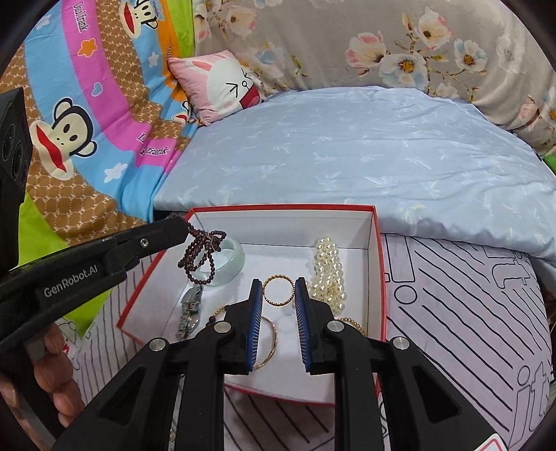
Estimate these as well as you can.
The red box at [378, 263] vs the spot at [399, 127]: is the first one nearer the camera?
yes

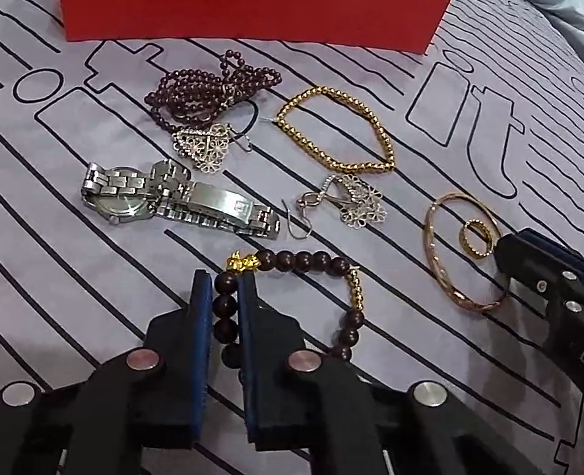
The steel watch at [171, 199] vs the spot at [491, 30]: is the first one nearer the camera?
yes

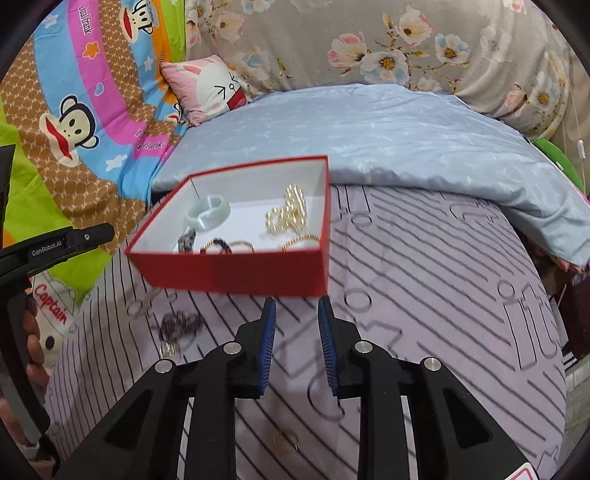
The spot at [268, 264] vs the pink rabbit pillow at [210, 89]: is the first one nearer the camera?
yes

